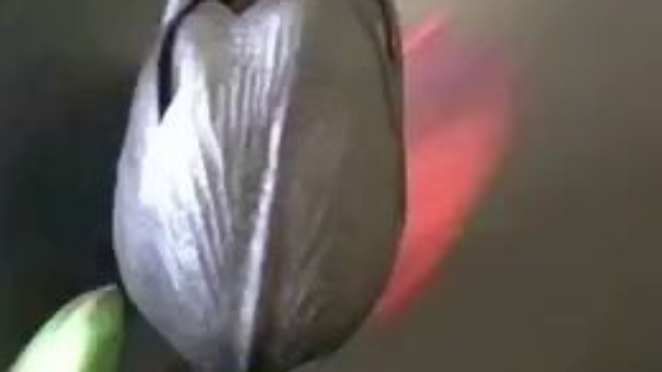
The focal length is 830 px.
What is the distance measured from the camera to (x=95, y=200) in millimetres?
135

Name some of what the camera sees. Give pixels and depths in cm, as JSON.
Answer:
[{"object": "near-black purple tulip", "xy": [260, 166], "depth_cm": 8.6}]

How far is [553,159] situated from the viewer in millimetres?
164

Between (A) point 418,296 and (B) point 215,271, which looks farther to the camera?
(A) point 418,296

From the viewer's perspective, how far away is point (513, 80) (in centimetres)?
16.0

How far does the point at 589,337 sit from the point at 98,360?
9.5cm

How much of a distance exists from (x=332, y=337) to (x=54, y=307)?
62mm

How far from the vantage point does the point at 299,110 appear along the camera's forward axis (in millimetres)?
88

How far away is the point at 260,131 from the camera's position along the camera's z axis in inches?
3.41

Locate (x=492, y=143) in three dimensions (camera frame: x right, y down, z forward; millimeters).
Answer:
(28, -7, 160)

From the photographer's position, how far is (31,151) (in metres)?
0.131

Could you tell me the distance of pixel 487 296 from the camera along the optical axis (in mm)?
161

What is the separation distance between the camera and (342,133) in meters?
0.090

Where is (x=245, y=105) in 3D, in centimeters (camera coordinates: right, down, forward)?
(-0.9, -0.8, 8.8)

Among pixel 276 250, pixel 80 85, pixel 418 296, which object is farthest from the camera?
pixel 418 296

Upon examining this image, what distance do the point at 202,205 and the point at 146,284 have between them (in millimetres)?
12

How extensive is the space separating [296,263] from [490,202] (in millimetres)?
80

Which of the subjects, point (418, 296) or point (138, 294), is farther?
point (418, 296)
